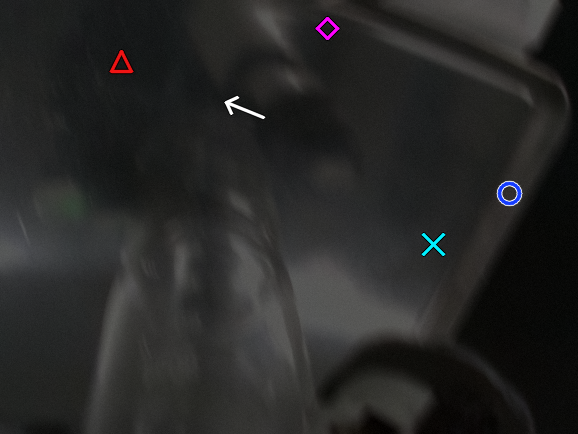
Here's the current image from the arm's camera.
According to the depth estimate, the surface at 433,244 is 16.7 cm from the camera.
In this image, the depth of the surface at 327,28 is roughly 13.3 cm.
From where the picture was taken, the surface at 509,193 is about 15.9 cm away.
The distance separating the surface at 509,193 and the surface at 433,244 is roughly 2.6 cm.
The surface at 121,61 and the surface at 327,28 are 4.9 cm apart.
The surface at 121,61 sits 12.9 cm from the camera.
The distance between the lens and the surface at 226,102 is 13.8 cm.
